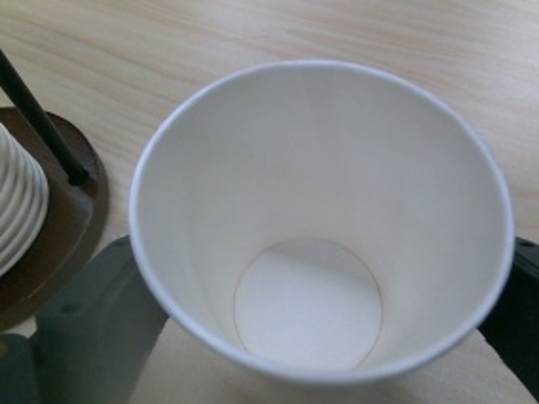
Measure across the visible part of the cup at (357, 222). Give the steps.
Real size ~ 6.3 cm
Edge pixels: (130, 222), (513, 222)
Apparent size = 513 - 130 = 383 px
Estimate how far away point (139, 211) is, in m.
0.069
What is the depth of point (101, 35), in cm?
22.9
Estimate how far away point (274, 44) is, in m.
0.219
